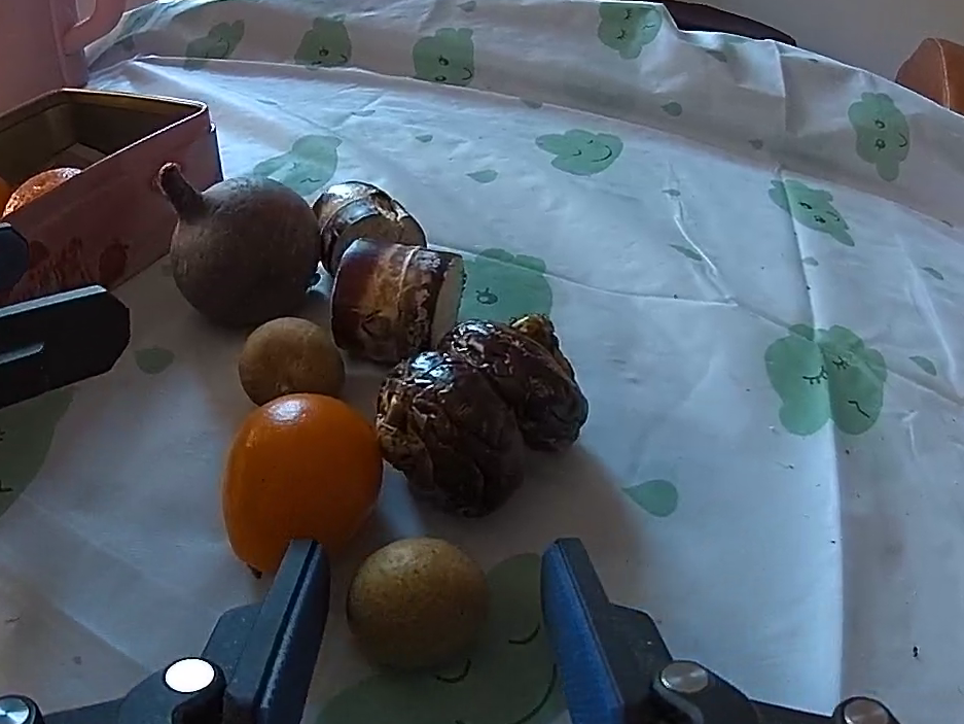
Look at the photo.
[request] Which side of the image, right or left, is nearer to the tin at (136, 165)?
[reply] left
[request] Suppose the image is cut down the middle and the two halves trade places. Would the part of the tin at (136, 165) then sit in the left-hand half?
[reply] no
